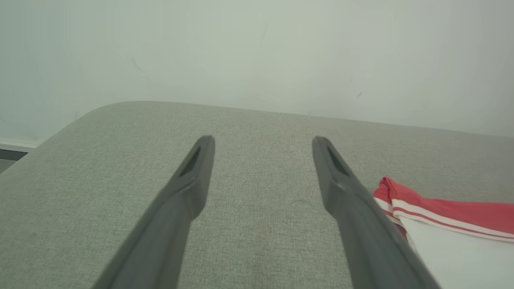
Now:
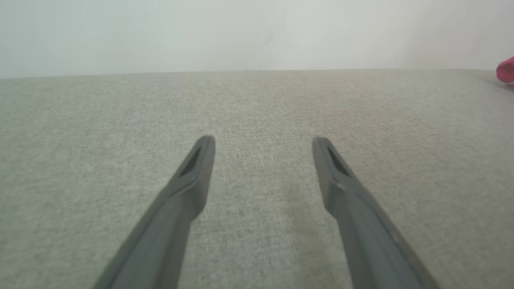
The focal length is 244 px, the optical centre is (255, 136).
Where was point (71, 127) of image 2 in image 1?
[271, 140]
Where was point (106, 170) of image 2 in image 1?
[294, 160]
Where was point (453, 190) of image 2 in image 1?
[453, 200]
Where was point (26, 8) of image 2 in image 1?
[215, 65]
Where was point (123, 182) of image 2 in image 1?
[302, 165]
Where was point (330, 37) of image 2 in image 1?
[410, 98]
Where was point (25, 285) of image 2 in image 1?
[282, 187]
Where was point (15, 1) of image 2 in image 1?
[211, 60]
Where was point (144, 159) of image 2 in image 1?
[307, 158]
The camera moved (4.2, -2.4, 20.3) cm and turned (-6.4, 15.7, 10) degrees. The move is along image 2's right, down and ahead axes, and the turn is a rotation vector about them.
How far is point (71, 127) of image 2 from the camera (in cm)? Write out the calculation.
Match in image 1: (271, 140)
Lens distortion: small
With the camera's turn undone = (271, 140) rotated by (6.4, -15.7, -10) degrees = (202, 115)
Disparity in x = 202 - 71 = 131 px
Pixels from centre = 202 - 255 = -53 px
Depth = (focal length * move right - pixels from centre * move ahead) / disparity = (244 * 4.2 - (-53) * 20.3) / 131 = (1024.8 - (-1075.9)) / 131 = 2100.7 / 131 = 16.0 cm
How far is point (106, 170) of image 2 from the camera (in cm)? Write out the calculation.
Match in image 1: (294, 160)
Lens distortion: small
With the camera's turn undone = (294, 160) rotated by (6.4, -15.7, -10) degrees = (228, 131)
Disparity in x = 228 - 106 = 122 px
Pixels from centre = 228 - 255 = -27 px
Depth = (focal length * move right - pixels from centre * move ahead) / disparity = (244 * 4.2 - (-27) * 20.3) / 122 = (1024.8 - (-548.1)) / 122 = 1572.9 / 122 = 12.9 cm
